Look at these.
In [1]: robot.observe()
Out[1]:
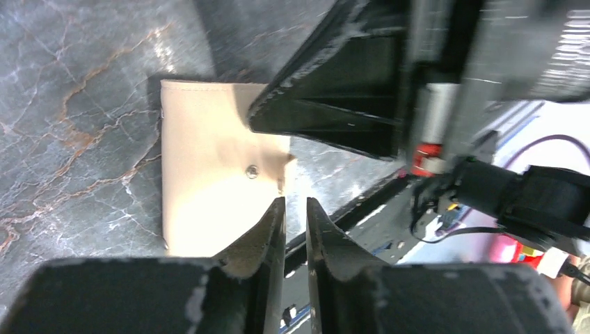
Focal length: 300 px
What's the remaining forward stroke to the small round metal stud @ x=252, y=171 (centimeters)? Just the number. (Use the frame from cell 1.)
3.7
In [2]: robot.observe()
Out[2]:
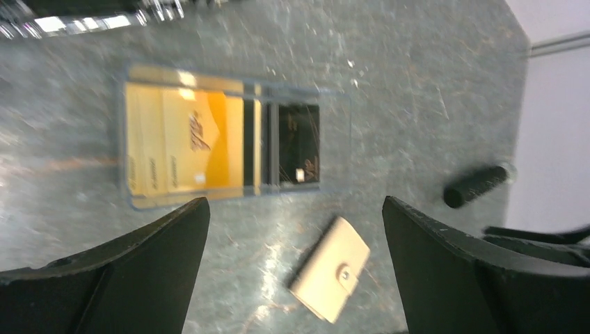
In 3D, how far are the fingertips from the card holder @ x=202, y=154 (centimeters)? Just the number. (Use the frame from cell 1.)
5.9
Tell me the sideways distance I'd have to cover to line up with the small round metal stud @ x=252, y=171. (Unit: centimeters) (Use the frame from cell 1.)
2.7 to the left
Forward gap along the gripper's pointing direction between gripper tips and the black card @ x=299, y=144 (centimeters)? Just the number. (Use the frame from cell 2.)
13.8
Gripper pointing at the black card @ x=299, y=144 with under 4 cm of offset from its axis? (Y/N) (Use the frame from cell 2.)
N
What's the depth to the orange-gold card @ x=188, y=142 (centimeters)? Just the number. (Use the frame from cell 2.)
25.4
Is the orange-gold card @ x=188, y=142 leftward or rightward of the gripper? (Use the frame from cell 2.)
left
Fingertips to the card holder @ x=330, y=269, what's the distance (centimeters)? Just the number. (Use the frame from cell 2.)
23.0
